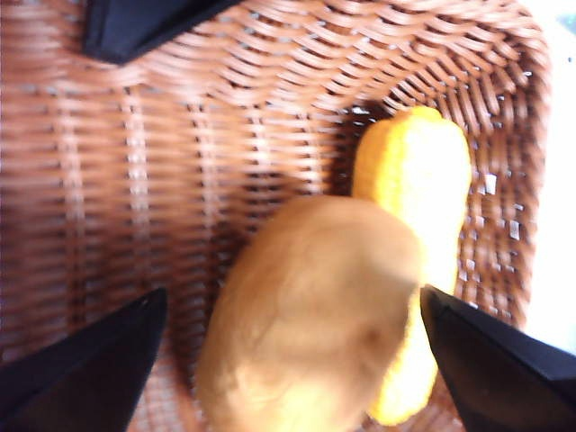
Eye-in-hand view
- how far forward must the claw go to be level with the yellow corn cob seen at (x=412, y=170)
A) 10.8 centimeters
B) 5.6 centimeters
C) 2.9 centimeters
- B
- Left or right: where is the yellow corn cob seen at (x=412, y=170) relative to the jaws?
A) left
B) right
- B
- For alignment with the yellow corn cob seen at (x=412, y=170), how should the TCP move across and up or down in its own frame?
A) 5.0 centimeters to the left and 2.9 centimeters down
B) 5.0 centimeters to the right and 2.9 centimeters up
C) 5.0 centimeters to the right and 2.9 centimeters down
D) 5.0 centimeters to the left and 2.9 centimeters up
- B
